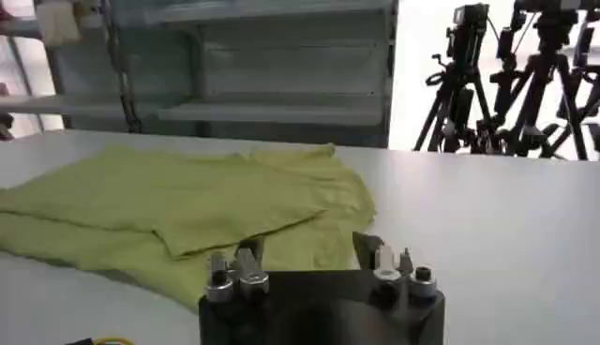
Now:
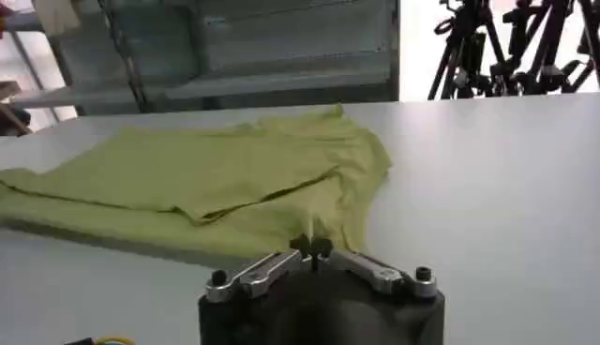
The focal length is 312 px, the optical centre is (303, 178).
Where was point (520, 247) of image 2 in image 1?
[507, 325]
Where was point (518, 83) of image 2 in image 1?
[502, 139]
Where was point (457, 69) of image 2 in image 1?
[446, 120]
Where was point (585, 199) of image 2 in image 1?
[571, 275]
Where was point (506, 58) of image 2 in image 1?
[492, 115]
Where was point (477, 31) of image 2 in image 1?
[466, 87]
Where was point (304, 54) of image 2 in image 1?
[299, 90]
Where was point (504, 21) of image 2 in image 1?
[491, 80]
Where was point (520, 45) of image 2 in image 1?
[505, 104]
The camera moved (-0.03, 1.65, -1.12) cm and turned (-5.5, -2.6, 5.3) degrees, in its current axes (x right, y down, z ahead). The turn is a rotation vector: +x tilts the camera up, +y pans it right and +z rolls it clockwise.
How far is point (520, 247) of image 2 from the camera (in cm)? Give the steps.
Same point in image 1: (507, 325)
Lens distortion: small
Without the rotation = (507, 325) rotated by (5.5, 2.6, -5.3) degrees = (531, 274)
Disparity in y = 274 − 247 = 27 px
Pixels from centre = 274 − 178 = 96 px
Depth = (focal length × move down − pixels from centre × move ahead) / disparity = (312 × 1.65 − 96 × (-1.12)) / 27 = (514.8 − (-107.52)) / 27 = 622.32 / 27 = 23.0 cm
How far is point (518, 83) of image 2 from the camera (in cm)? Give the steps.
Same point in image 1: (502, 139)
Lens distortion: small
Without the rotation = (502, 139) rotated by (5.5, 2.6, -5.3) degrees = (521, 86)
Disparity in x = 521 − 518 = 3 px, too small to triangulate
Estimated depth ≈ 107.0 cm
